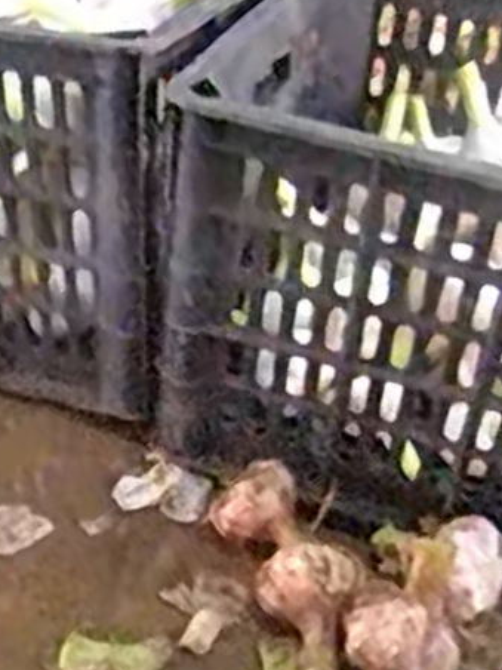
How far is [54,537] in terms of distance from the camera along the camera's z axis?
0.586m

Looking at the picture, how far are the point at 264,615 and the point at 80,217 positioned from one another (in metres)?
0.237

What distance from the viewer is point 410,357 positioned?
57.3 cm

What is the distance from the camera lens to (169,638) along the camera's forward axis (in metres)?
0.540

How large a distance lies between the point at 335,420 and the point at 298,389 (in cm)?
2.7

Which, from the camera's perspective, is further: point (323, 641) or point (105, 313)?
point (105, 313)

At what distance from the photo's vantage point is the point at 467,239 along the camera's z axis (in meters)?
0.524

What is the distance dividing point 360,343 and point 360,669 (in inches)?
6.58

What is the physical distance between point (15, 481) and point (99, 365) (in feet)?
0.274

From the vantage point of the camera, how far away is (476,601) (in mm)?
556

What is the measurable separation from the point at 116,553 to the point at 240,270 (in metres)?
0.164

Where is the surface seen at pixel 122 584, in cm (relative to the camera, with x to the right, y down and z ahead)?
(-6.8, 13.1, 56.6)

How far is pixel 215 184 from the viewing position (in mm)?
552

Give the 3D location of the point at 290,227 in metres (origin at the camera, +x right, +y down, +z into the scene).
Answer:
(0.020, -0.052, 0.555)

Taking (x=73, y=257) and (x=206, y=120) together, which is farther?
(x=73, y=257)

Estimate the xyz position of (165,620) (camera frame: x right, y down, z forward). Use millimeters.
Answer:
(-44, 146, 552)

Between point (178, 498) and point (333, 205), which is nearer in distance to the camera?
point (333, 205)

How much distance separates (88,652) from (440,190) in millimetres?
269

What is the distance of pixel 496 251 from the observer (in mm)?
525

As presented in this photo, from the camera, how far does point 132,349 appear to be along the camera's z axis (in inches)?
24.78

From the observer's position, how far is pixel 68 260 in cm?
62.4
